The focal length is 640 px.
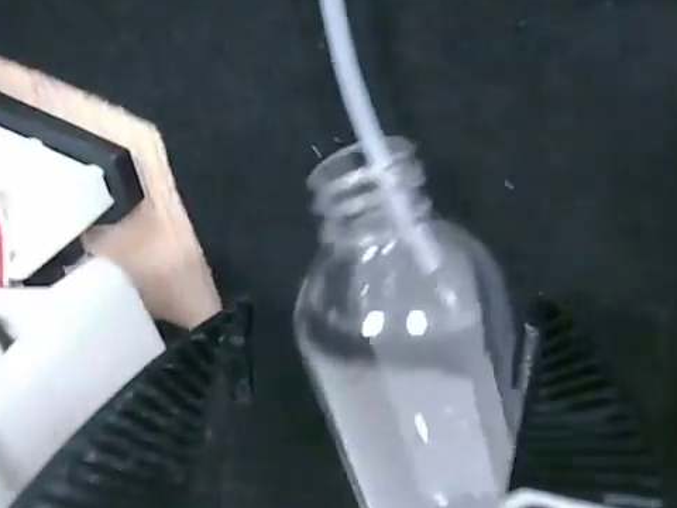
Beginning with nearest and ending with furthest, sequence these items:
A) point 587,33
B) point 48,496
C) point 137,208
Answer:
1. point 48,496
2. point 587,33
3. point 137,208

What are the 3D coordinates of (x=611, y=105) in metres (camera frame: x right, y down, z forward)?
(0.049, -0.027, 0.118)

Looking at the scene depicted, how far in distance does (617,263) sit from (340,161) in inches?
2.33

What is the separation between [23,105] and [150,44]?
36 millimetres

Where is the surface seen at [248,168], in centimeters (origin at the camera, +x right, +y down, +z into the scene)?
(-2.0, -1.9, 14.0)

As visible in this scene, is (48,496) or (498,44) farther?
(498,44)

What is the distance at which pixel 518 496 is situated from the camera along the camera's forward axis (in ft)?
0.266

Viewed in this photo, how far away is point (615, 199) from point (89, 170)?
109 millimetres

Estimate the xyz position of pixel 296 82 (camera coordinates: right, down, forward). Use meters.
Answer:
(-0.008, -0.035, 0.128)

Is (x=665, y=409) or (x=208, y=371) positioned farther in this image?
(x=665, y=409)

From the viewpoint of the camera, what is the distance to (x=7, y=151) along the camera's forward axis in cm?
13.7

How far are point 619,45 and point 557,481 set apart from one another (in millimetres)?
74

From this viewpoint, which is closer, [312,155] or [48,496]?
[48,496]

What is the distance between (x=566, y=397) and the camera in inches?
4.03

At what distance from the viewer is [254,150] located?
13.7 cm

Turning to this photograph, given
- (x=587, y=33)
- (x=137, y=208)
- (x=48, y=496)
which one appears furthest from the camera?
(x=137, y=208)

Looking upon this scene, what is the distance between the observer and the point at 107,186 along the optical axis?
0.143 meters

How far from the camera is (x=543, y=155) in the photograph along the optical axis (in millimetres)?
125

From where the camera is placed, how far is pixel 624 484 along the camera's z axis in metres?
0.086

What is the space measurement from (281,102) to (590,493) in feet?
0.292

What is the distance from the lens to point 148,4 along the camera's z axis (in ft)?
0.417

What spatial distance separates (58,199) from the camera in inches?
5.28

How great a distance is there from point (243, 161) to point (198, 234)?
24mm
